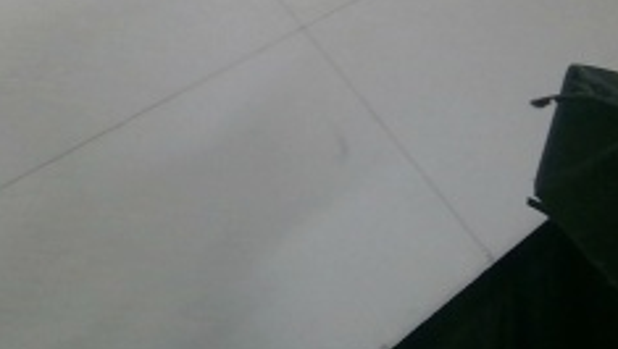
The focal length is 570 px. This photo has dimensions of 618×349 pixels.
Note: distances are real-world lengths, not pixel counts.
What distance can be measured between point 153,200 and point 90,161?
0.02 meters

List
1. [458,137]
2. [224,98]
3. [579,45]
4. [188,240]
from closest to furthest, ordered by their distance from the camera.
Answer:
[188,240] < [224,98] < [458,137] < [579,45]

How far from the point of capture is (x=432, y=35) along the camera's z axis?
233mm

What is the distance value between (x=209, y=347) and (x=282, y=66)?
101 mm

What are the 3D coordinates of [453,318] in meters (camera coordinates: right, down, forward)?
(0.044, 0.045, 0.190)

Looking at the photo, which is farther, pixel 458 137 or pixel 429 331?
pixel 458 137

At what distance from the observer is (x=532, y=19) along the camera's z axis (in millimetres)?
250

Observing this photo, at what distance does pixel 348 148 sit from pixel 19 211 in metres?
0.11

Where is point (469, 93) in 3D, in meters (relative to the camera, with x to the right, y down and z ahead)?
(0.060, -0.031, 0.227)

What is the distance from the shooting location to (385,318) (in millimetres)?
184

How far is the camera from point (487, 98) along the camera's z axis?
0.23 meters

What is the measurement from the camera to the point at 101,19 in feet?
0.64

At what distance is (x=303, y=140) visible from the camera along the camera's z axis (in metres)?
0.20

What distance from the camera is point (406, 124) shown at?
0.700 ft

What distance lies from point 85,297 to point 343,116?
10.6 centimetres

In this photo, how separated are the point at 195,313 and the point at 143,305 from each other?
0.051ft

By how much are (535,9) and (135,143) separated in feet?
0.58

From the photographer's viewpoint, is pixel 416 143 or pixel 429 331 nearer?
pixel 429 331

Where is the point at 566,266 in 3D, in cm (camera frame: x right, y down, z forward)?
(8.4, 3.0, 20.9)

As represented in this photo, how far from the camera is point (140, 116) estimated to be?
0.604ft

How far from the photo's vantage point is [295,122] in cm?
20.1

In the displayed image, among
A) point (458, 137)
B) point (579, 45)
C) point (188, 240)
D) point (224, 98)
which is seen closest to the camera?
point (188, 240)

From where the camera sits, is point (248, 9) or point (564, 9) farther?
point (564, 9)
